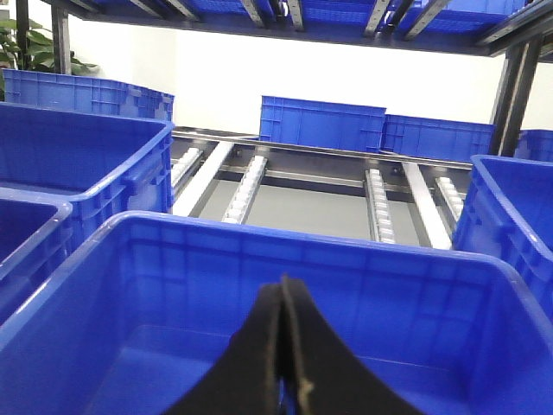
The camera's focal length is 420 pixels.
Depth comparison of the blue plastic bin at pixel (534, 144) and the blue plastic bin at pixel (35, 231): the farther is the blue plastic bin at pixel (534, 144).
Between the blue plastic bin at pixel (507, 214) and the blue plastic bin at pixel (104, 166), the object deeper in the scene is the blue plastic bin at pixel (104, 166).
